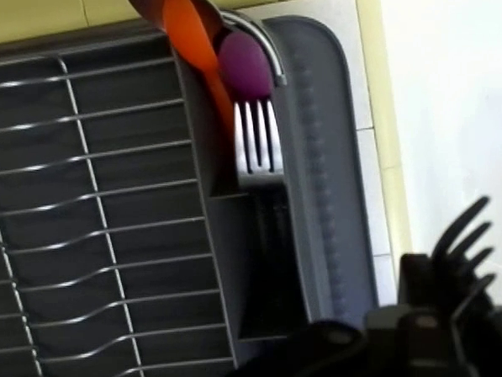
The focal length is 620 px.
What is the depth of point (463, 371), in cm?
10.2
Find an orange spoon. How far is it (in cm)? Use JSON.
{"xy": [184, 28], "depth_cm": 32.5}
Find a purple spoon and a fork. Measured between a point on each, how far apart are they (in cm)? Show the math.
Purple spoon: pixel (244, 63), depth: about 32.9 cm
Fork: pixel (259, 156), depth: about 34.7 cm
Difference in the image plane: about 4.8 cm
Depth difference = 34.7 - 32.9 = 1.8 cm
Total distance = sqrt(difference in the image plane^2 + depth difference^2) = sqrt(4.8^2 + 1.8^2) = 5.1 cm
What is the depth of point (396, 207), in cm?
52.8
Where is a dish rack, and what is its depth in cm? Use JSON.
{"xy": [46, 225], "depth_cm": 50.0}
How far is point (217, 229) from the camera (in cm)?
38.5
